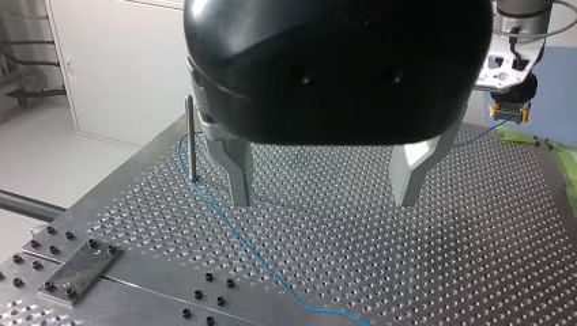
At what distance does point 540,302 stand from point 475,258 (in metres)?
0.099

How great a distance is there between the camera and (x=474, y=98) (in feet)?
4.657

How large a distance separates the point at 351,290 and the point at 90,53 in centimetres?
167.9

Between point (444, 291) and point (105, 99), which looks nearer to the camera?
point (444, 291)

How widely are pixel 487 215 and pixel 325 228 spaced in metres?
0.296

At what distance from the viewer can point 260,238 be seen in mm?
616

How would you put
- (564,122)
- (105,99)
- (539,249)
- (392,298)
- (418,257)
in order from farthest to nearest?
(105,99) → (564,122) → (539,249) → (418,257) → (392,298)

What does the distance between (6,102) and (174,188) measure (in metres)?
1.940

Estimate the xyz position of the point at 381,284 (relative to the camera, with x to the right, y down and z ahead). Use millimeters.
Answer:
(121, 149, 566)

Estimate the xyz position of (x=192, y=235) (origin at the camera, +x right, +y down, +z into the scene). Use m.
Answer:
(-0.148, 0.088, 0.608)

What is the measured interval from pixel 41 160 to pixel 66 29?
582 millimetres

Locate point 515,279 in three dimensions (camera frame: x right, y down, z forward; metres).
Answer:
(0.321, 0.150, 0.600)

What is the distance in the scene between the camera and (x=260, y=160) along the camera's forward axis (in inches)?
31.21

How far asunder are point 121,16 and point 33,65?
32.94 inches

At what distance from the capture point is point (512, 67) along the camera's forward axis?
622 mm

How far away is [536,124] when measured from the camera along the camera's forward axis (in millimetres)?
1053

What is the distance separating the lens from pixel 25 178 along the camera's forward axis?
5.666ft

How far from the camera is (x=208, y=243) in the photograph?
1.959 feet

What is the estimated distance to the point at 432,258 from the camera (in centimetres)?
61.7

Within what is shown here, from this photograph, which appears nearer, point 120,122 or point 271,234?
point 271,234

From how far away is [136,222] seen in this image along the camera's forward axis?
24.38 inches

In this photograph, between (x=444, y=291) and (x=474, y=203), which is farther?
(x=474, y=203)

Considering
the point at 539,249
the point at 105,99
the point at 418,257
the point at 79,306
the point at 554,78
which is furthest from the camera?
the point at 105,99
